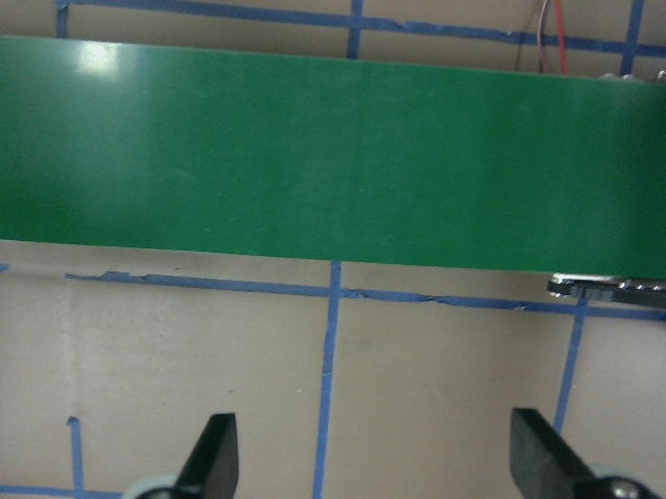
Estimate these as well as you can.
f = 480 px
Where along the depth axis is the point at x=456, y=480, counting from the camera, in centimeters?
50.2
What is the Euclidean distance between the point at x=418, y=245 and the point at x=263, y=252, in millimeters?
119
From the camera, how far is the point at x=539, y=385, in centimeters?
48.1
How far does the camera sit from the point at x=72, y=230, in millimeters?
366
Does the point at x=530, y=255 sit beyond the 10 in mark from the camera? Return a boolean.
True
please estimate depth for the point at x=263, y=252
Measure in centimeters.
37.2
